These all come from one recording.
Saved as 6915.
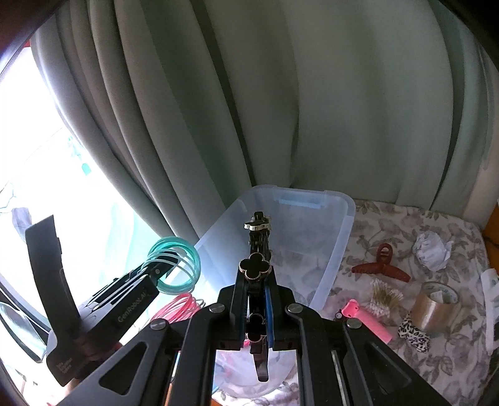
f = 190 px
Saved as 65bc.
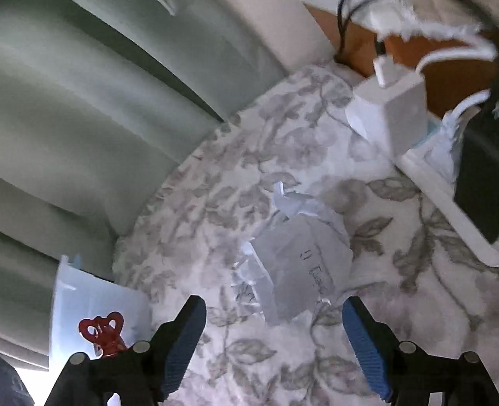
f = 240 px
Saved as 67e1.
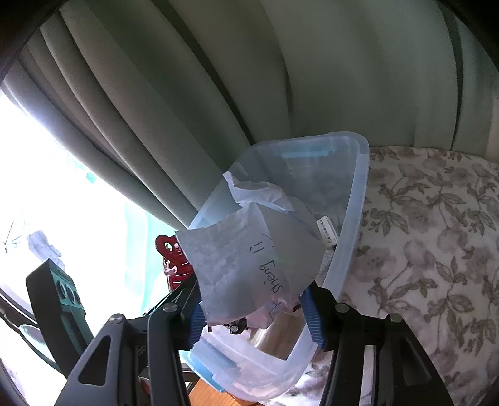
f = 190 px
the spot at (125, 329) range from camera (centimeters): 6.1
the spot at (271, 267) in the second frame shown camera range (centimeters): 13.5
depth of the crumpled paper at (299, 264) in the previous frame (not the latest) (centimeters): 13.5
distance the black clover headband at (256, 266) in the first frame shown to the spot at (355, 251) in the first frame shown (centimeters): 34.4
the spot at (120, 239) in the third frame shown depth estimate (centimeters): 108.9
